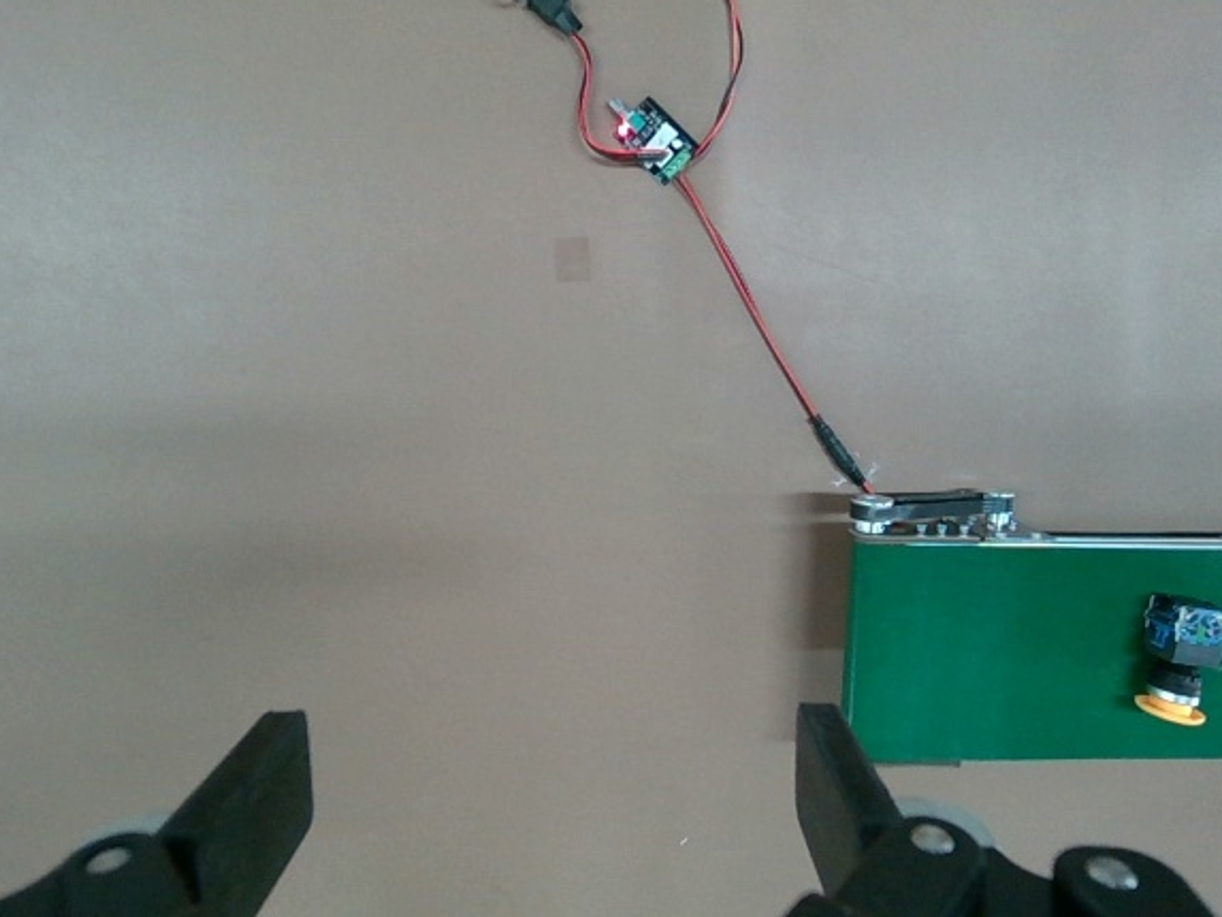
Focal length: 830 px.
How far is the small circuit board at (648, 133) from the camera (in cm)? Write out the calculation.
Real span ≈ 6.4 cm
Edge pixels: (616, 101), (684, 169)
Apparent span = sqrt((684 - 616)^2 + (169 - 101)^2) = 96 px
Distance = focal length * real span / apparent span = 830 * 6.4 / 96 = 55.3 cm
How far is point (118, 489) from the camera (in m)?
0.563
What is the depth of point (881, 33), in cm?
55.3
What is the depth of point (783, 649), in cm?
60.5
